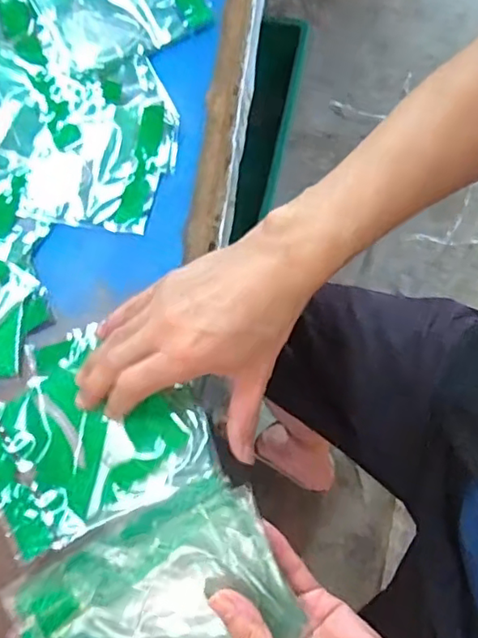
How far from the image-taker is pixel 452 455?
0.51 metres

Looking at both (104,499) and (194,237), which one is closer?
(104,499)

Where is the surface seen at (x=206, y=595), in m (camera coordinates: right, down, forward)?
(-0.019, 0.162, 0.342)

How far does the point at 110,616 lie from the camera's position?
330 mm

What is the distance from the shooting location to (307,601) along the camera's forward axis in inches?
14.31

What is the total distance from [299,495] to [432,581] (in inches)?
21.22

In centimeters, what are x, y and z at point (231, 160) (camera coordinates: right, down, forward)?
(-0.6, -13.2, 48.0)

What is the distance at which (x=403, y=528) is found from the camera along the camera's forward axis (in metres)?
0.65

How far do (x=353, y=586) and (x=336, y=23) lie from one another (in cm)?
122.9

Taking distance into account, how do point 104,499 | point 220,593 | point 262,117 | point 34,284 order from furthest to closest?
point 262,117
point 34,284
point 104,499
point 220,593

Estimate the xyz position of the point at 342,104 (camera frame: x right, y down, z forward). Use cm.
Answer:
(23.5, -48.7, 130.2)

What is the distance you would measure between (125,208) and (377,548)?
82.5 cm

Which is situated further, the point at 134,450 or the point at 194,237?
the point at 194,237

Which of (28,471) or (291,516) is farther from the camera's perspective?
(291,516)

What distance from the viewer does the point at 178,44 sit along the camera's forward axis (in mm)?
495

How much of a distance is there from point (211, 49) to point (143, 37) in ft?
0.20

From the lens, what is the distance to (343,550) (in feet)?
3.33

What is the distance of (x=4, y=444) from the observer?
16.11 inches

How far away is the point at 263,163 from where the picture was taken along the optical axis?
38.78 inches

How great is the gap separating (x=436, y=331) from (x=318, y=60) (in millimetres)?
951

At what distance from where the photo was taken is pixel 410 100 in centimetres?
35.3

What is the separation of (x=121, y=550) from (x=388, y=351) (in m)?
0.35

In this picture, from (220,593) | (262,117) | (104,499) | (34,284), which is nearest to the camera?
(220,593)
